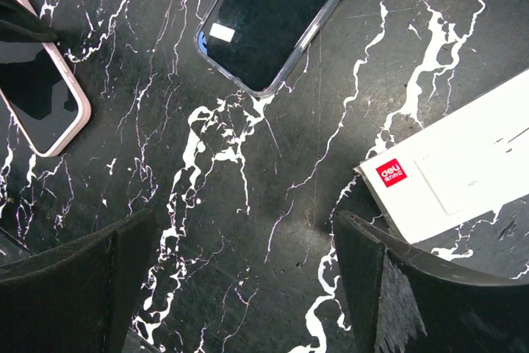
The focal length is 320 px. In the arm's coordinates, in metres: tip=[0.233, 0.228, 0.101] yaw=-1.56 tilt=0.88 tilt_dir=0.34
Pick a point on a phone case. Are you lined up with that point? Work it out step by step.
Phone case: at (314, 27)
Going straight down, the gripper lands at: (290, 197)
Offset right in the picture ≈ 0.018 m
Offset up in the picture ≈ 0.113 m
Picture right, in the arm's axes = (cos(yaw), sin(yaw)) = (cos(-1.56), sin(-1.56)) = (0.011, -1.000)
Picture up, in the arm's axes = (-sin(yaw), cos(yaw)) = (1.000, 0.011)
Move = offset right × picture right + offset up × picture up = 0.018 × (0.011, -1.000) + 0.113 × (1.000, 0.011) = (0.113, -0.017) m
New position = tip + move = (0.233, 0.228) + (0.113, -0.017) = (0.346, 0.211) m
Length of the move = √(0.113² + (-0.017)²) = 0.114 m
Lined up (within 0.02 m)? 0.114 ≥ 0.02, so no
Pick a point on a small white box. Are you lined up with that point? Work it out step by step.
Small white box: at (486, 156)
Going straight down, the gripper lands at: (290, 197)
Offset right in the picture ≈ 0.111 m
Offset up in the picture ≈ 0.028 m
Picture right, in the arm's axes = (cos(yaw), sin(yaw)) = (cos(-1.56), sin(-1.56)) = (0.011, -1.000)
Picture up, in the arm's axes = (-sin(yaw), cos(yaw)) = (1.000, 0.011)
Move = offset right × picture right + offset up × picture up = 0.111 × (0.011, -1.000) + 0.028 × (1.000, 0.011) = (0.029, -0.111) m
New position = tip + move = (0.233, 0.228) + (0.029, -0.111) = (0.262, 0.117) m
Length of the move = √(0.029² + (-0.111)²) = 0.115 m
Lined up (within 0.02 m)? 0.115 ≥ 0.02, so no
